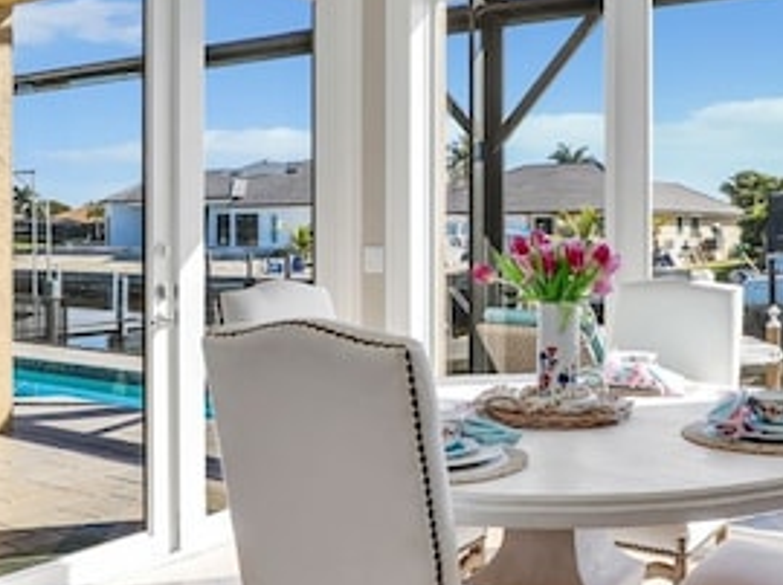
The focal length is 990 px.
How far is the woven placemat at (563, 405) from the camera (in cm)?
216.6
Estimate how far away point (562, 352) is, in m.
2.316
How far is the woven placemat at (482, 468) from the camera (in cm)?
174.3
